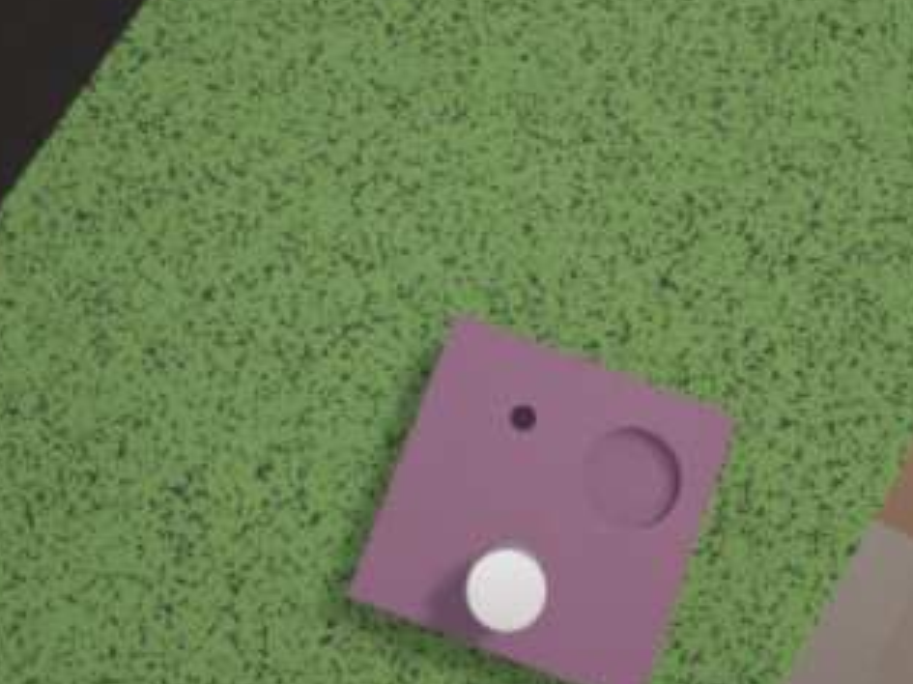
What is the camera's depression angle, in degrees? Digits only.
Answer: 80
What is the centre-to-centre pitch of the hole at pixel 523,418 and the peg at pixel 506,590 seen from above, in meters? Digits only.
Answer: 0.05
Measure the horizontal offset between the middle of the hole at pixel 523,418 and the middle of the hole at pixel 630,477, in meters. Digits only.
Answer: 0.04
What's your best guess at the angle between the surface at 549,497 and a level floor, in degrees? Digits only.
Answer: 0
